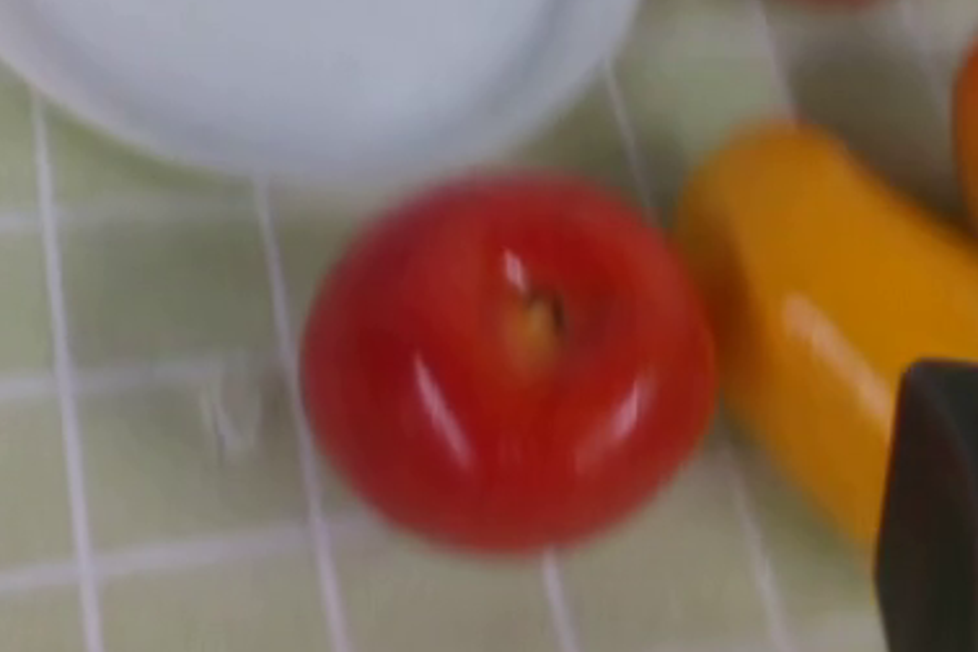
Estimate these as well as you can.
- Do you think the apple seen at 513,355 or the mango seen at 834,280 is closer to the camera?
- The apple is closer to the camera.
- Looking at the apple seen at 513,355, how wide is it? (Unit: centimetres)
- Around 7.7 centimetres, I'd say.
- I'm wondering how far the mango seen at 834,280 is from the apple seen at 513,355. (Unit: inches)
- They're about 3.4 inches apart.
